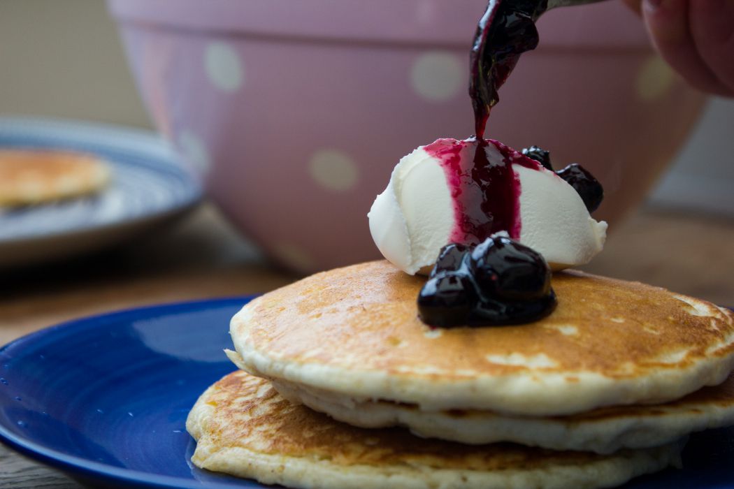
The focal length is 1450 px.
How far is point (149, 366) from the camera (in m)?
0.347
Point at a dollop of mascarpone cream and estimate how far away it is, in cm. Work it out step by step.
Location: (433, 217)
Endpoints: (371, 210), (605, 223)
Size in the image = √((605 - 371)² + (223 - 210)²) = 234 px
Actual size ≈ 4.9 cm
Distance from the camera = focal length · actual size / size in the image = 1450 · 4.9 / 234 = 30.4 cm
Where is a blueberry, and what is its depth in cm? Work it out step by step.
Location: (509, 270)
Endpoints: (471, 256), (549, 286)
Size in the image = √((549 - 471)² + (286 - 256)²) = 84 px
Actual size ≈ 1.6 cm
Distance from the camera = focal length · actual size / size in the image = 1450 · 1.6 / 84 = 27.6 cm
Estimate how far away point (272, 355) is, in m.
0.281
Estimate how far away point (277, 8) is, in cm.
44.9
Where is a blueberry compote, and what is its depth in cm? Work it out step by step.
Location: (486, 286)
Endpoints: (419, 293), (549, 277)
Size in the image = √((549 - 419)² + (293 - 277)²) = 131 px
Actual size ≈ 2.5 cm
Distance from the camera = focal length · actual size / size in the image = 1450 · 2.5 / 131 = 27.7 cm
